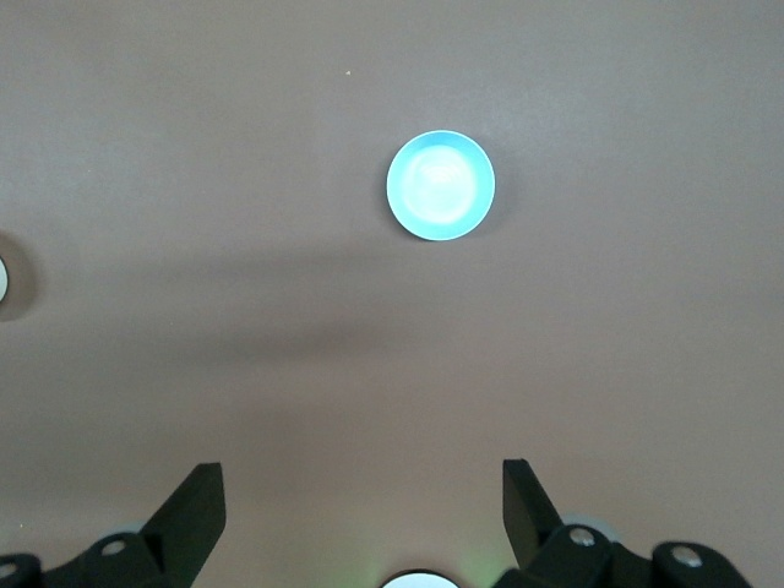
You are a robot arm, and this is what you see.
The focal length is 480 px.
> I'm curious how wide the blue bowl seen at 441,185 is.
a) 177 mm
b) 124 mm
b) 124 mm
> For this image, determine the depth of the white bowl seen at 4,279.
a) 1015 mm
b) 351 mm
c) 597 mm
c) 597 mm
